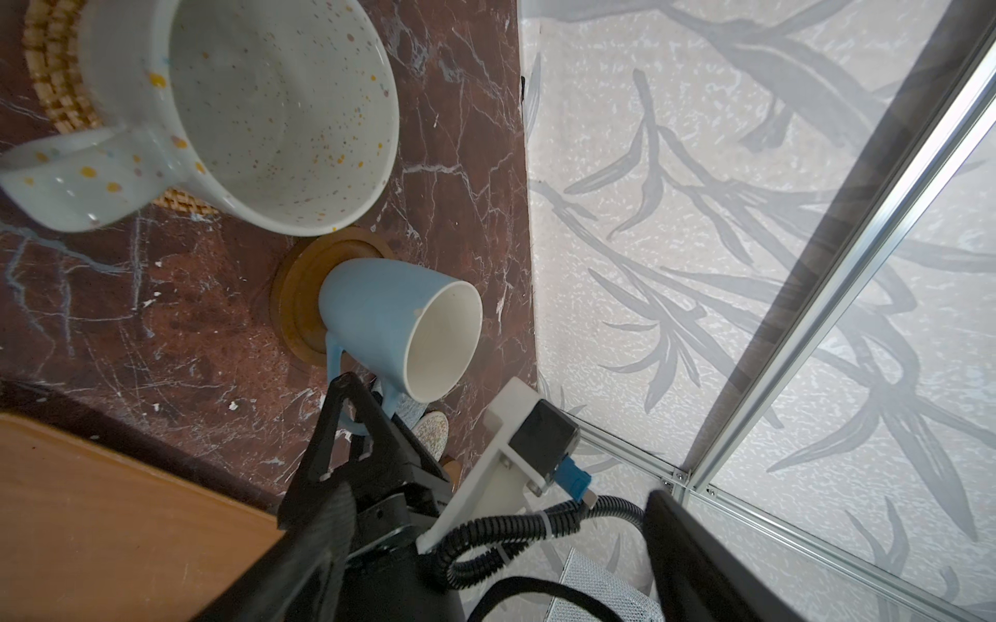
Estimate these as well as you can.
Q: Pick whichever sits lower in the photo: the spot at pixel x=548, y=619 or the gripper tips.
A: the spot at pixel x=548, y=619
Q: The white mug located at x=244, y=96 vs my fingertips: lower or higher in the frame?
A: higher
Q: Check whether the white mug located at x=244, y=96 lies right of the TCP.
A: no
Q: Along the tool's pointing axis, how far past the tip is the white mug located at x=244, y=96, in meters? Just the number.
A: 0.152
